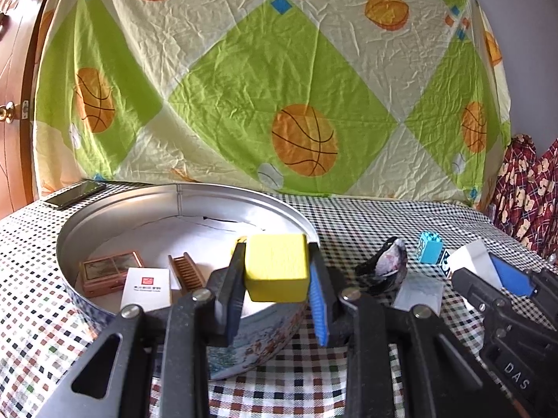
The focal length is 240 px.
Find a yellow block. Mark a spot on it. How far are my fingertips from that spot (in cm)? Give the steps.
Where the fingertips would meet: at (275, 251), depth ≈ 13.1 cm
Yellow block: at (276, 268), depth ≈ 10.0 cm
Ahead = object depth - fingertip depth = 10.0 - 13.1 = -3.1 cm
Right of the fingertips ≈ 0.0 cm
Down from the fingertips ≈ 0.0 cm
Straight-line distance = √(ahead² + right² + down²) = √((-3.1)² + 0.0² + 0.0²) = 3.1 cm
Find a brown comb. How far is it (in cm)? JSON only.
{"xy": [186, 270], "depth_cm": 22.0}
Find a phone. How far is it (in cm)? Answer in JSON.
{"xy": [75, 194], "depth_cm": 37.7}
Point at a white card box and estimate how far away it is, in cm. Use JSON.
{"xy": [147, 287], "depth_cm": 16.5}
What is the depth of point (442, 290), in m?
0.20
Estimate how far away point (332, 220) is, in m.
0.45
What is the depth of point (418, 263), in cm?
30.3
